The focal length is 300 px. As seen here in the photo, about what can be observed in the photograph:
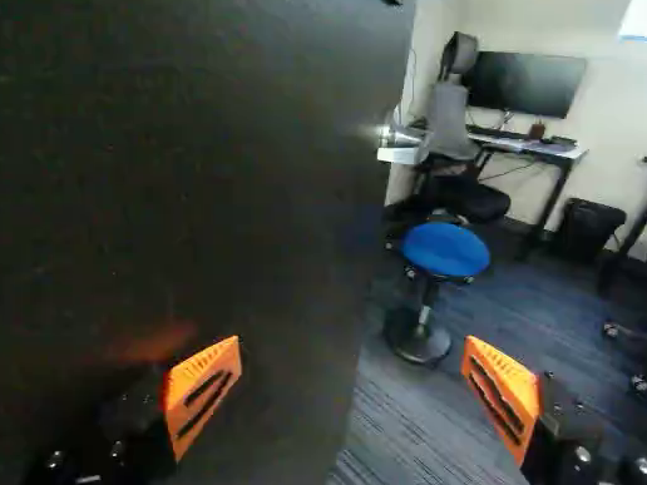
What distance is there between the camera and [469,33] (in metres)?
2.495

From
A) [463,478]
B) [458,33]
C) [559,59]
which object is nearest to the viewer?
[463,478]

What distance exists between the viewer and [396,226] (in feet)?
7.973

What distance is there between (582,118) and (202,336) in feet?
9.447

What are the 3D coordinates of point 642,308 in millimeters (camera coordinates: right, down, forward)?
(1993, 406, 1652)

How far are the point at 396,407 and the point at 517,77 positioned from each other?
2420 millimetres

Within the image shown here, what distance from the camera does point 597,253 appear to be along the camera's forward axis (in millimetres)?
2058

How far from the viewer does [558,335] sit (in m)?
1.447

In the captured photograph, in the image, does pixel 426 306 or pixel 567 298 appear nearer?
pixel 426 306

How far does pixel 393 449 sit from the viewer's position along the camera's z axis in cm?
94.3

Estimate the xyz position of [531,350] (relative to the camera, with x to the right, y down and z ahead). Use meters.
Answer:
(1.029, 0.533, 1.352)

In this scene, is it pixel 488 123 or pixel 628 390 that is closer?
pixel 628 390

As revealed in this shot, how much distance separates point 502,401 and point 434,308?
5.282ft

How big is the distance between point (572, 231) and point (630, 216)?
40.4 cm

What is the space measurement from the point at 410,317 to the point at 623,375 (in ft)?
3.377

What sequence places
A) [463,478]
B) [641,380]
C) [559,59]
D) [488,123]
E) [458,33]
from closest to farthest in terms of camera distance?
[463,478], [641,380], [458,33], [559,59], [488,123]

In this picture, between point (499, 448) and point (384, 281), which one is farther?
point (384, 281)

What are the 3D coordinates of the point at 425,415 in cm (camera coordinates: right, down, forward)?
(39.3, 66.7, 105.4)

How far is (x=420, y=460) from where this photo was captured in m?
0.910

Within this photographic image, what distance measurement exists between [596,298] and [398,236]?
1346 mm

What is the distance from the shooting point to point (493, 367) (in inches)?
5.25

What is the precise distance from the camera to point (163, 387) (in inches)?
5.10

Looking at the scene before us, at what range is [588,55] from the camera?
1.990m
